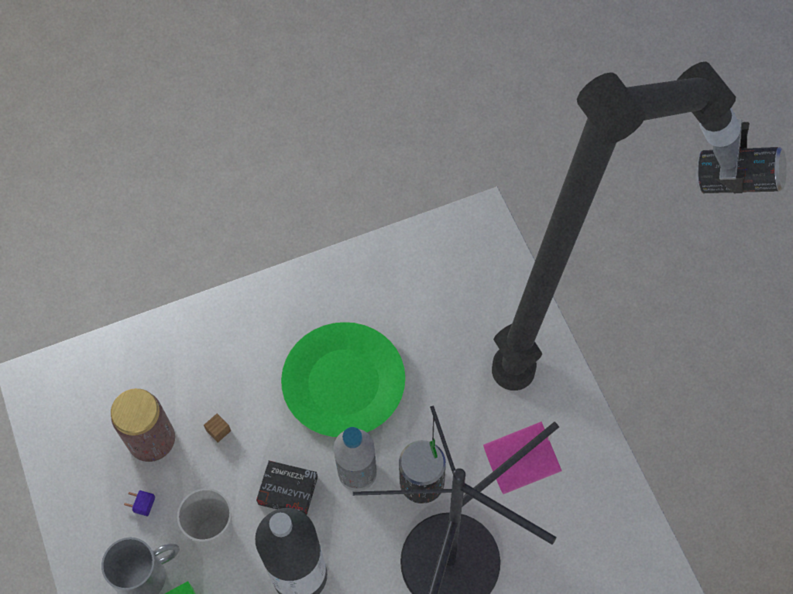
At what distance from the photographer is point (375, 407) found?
206.1cm

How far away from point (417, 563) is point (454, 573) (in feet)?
0.20

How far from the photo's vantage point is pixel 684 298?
304.3 cm

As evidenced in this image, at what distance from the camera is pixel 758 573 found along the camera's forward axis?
2.74 m

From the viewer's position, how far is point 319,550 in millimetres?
1792

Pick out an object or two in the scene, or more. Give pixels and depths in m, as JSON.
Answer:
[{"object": "can", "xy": [421, 470], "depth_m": 1.907}, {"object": "bottle", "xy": [291, 552], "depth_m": 1.704}]

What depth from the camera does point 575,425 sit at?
2.05 m

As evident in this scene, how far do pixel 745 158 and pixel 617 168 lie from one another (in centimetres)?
141.6

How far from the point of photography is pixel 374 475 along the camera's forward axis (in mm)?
1991

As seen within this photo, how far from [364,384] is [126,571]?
49.4 cm

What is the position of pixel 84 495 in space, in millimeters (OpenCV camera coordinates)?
(-514, 327, 2012)

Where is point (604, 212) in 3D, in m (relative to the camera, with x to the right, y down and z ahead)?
(0.537, -0.219, 3.154)

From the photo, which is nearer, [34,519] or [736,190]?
[736,190]

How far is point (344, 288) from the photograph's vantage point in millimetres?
2170

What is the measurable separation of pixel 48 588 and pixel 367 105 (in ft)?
4.87

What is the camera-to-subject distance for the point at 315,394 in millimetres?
2079

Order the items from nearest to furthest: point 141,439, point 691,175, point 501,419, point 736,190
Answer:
point 736,190
point 141,439
point 501,419
point 691,175

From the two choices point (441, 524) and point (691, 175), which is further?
point (691, 175)
